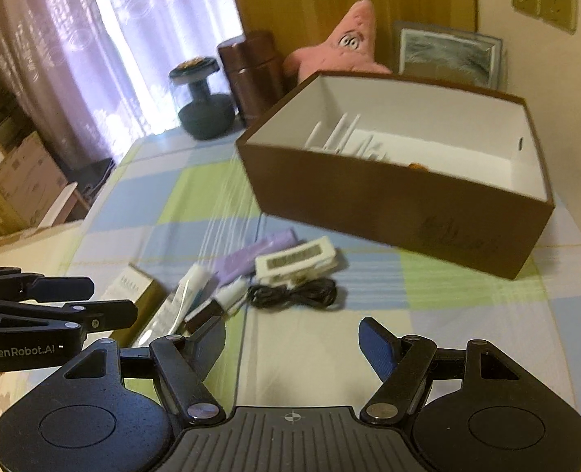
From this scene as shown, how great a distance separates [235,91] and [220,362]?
0.478 metres

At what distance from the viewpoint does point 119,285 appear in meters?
0.335

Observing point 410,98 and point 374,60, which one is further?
point 374,60

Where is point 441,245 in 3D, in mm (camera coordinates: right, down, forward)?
(160, 9, 296)

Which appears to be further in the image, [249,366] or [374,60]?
[374,60]

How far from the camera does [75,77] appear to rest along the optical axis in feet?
4.118

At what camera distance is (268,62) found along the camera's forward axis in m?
0.492

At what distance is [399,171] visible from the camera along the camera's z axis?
10.13 inches

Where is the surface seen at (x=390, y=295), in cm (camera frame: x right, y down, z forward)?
(10.3, 6.1, 30.1)

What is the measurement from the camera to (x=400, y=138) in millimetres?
478

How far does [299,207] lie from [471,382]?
0.319 meters

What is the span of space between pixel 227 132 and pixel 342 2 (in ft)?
1.206

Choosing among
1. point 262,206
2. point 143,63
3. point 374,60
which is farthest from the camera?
point 143,63

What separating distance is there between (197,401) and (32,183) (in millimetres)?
1768

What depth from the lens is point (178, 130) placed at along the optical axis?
0.674 metres

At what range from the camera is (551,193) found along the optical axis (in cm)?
19.8

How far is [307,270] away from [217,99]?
44.4cm

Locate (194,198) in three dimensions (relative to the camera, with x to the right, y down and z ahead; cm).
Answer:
(-15.6, -6.1, 47.8)

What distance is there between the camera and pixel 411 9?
457 mm

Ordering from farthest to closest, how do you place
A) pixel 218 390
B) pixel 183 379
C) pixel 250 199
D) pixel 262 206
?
pixel 250 199 > pixel 262 206 > pixel 218 390 > pixel 183 379

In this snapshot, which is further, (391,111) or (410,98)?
(391,111)

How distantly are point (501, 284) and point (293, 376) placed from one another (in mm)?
243

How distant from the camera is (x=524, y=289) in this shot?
0.263 metres
